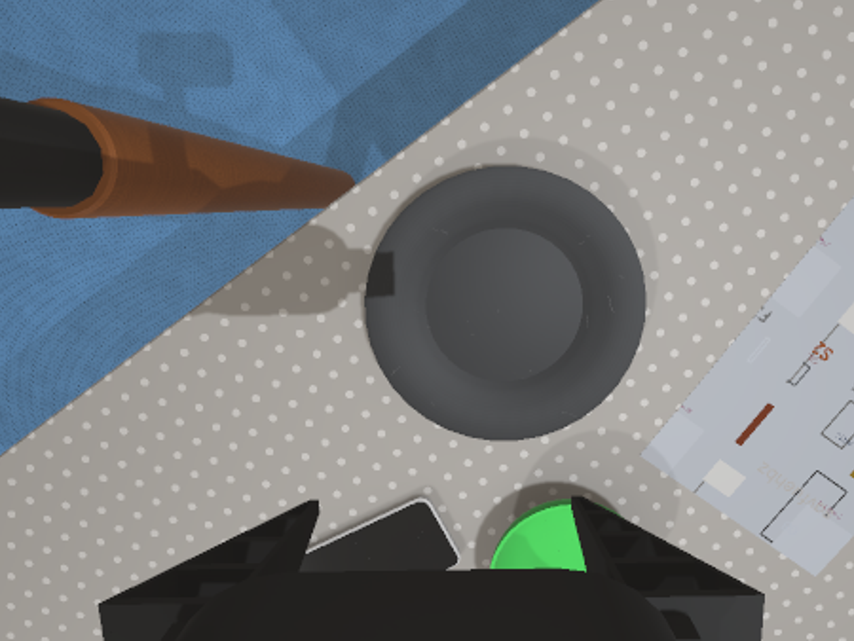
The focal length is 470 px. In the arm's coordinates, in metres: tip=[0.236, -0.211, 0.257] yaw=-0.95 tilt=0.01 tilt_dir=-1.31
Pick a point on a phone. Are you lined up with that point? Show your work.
Phone: pixel (388, 543)
Spot straight below the gripper: (458, 311)
Gap right in the picture ~ -0.068 m
Gap up in the picture ~ -0.210 m
Picture right, in the arm's axes = (cos(yaw), sin(yaw)) = (cos(-0.95), sin(-0.95)) = (0.582, -0.813)
Picture up, in the arm's axes = (-sin(yaw), cos(yaw)) = (0.813, 0.582)
Move = gap right * picture right + gap up * picture up = -0.068 * (0.582, -0.813) + (-0.210) * (0.813, 0.582) = (-0.210, -0.067) m
New position = tip + move = (0.236, -0.211) + (-0.210, -0.067) = (0.026, -0.278) m
Distance to move = sqrt((-0.210)**2 + (-0.067)**2) = 0.220 m
Lined up (within 0.02 m)? 0.220 >= 0.02, so no
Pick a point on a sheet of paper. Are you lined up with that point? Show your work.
Sheet of paper: pixel (826, 385)
Spot straight below the gripper: (458, 311)
Gap right in the picture ~ 0.317 m
Gap up in the picture ~ -0.076 m
Picture right, in the arm's axes = (cos(yaw), sin(yaw)) = (cos(-0.95), sin(-0.95)) = (0.582, -0.813)
Picture up, in the arm's axes = (-sin(yaw), cos(yaw)) = (0.813, 0.582)
Move = gap right * picture right + gap up * picture up = 0.317 * (0.582, -0.813) + (-0.076) * (0.813, 0.582) = (0.123, -0.302) m
New position = tip + move = (0.236, -0.211) + (0.123, -0.302) = (0.359, -0.513) m
Distance to move = sqrt(0.123**2 + (-0.302)**2) = 0.326 m
Lined up (within 0.02 m)? 0.326 >= 0.02, so no
